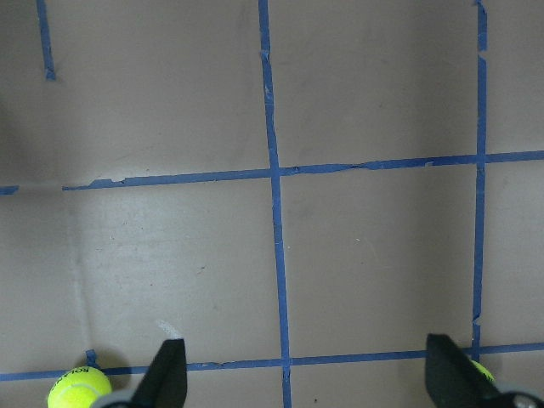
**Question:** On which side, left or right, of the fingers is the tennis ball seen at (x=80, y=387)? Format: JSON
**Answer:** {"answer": "left"}

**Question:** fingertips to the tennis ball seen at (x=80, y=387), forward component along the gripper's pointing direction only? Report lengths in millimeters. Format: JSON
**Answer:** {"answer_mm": 272}

